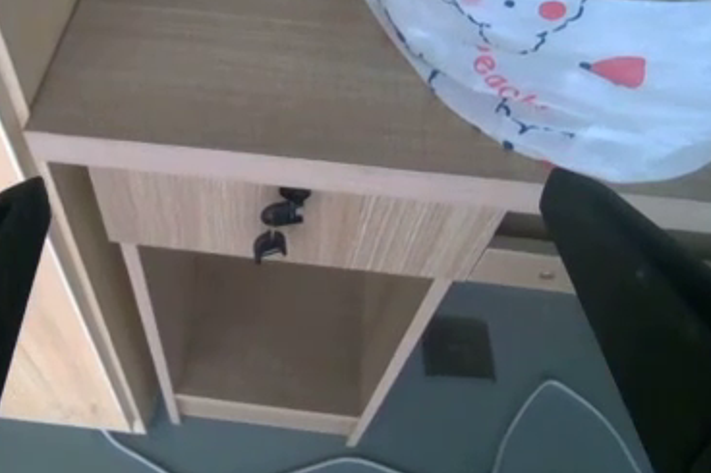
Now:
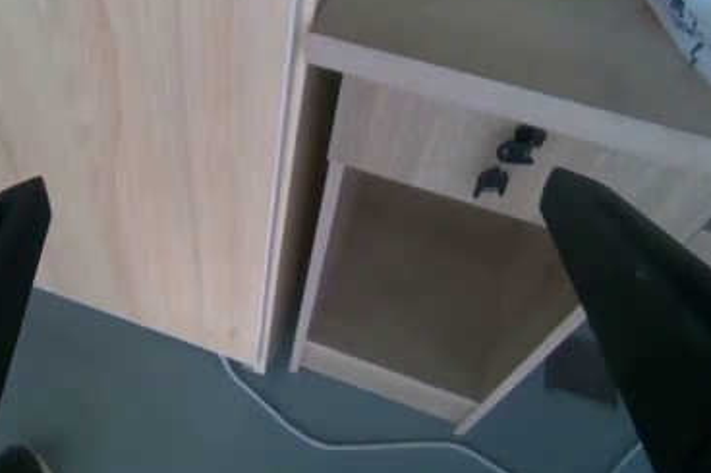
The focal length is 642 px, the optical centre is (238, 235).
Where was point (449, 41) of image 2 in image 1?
[181, 112]
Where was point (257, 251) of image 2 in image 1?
[79, 336]
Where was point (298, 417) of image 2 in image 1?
[189, 470]
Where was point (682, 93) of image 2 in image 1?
[427, 127]
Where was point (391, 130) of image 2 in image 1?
[157, 206]
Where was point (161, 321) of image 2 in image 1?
[18, 410]
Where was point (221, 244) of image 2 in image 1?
[39, 336]
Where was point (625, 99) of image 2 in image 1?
[369, 146]
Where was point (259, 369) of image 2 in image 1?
[138, 430]
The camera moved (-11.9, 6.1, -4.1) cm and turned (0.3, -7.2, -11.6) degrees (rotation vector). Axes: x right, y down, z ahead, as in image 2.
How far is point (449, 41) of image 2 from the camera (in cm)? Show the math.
Match in image 1: (181, 112)
Lens distortion: small
Without the rotation = (181, 112) rotated by (-0.3, 7.2, 11.6) degrees = (287, 115)
Disparity in x = 287 - 449 = -162 px
Pixels from centre = 287 - 238 = 49 px
Depth = (focal length * move right - pixels from centre * move ahead) / disparity = (642 * (-11.9) - 49 * (-4.1)) / (-162) = (-7639.8 - (-200.9)) / (-162) = -7438.9 / (-162) = 45.9 cm
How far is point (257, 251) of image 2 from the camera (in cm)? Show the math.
Match in image 1: (79, 336)
Lens distortion: small
Without the rotation = (79, 336) rotated by (-0.3, 7.2, 11.6) degrees = (145, 312)
Disparity in x = 145 - 257 = -112 px
Pixels from centre = 145 - 238 = -93 px
Depth = (focal length * move right - pixels from centre * move ahead) / disparity = (642 * (-11.9) - (-93) * (-4.1)) / (-112) = (-7639.8 - 381.3) / (-112) = -8021.1 / (-112) = 71.6 cm
